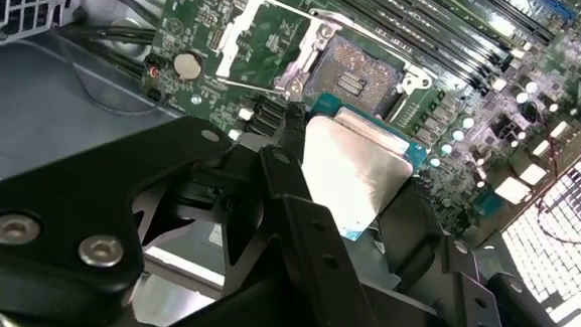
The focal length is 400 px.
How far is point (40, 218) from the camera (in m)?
0.061
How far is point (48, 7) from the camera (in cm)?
26.6
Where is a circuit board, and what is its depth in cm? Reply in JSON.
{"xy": [464, 49], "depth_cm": 28.1}
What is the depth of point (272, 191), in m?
0.094
